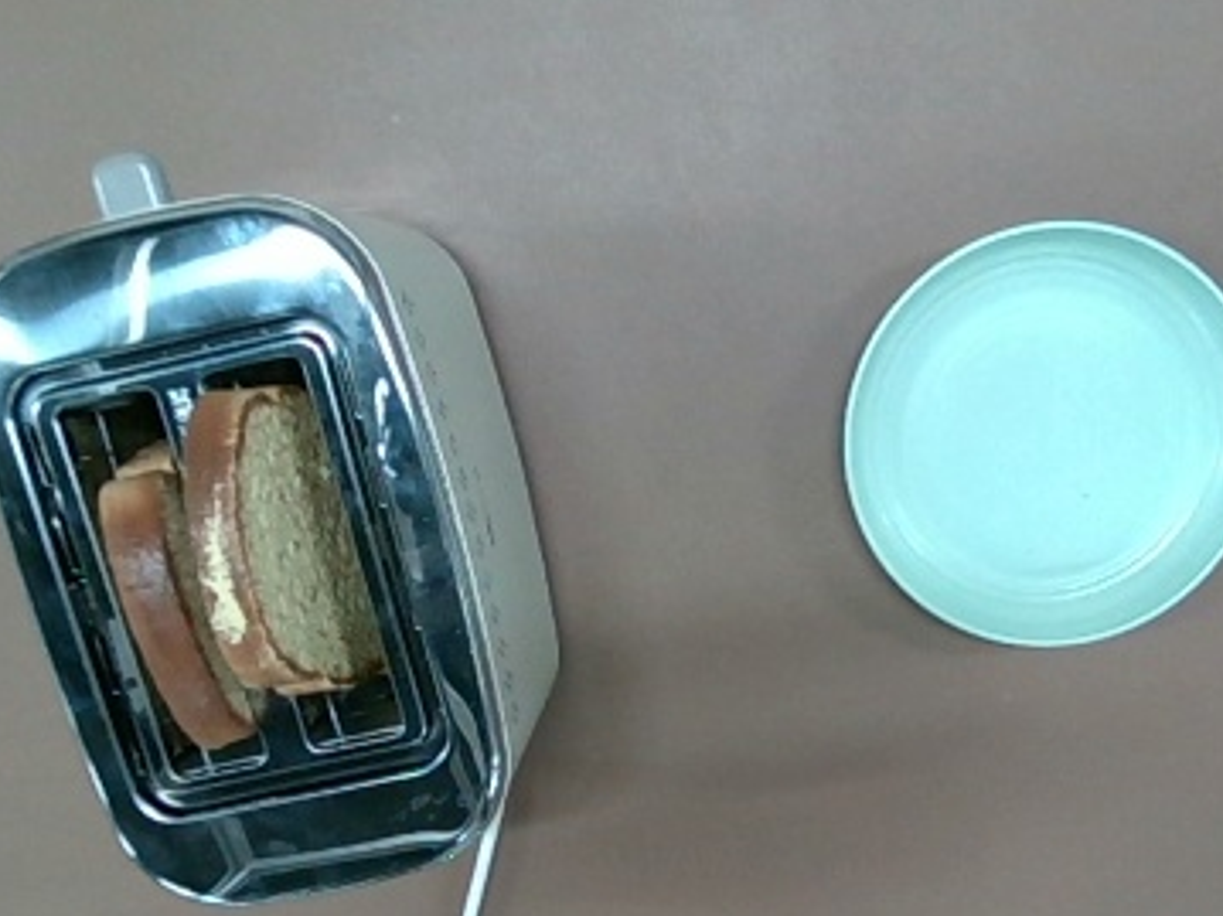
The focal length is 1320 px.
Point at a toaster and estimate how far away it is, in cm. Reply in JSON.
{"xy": [103, 328], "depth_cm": 44.0}
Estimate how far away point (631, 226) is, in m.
0.61
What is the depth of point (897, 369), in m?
0.62
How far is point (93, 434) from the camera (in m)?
0.47
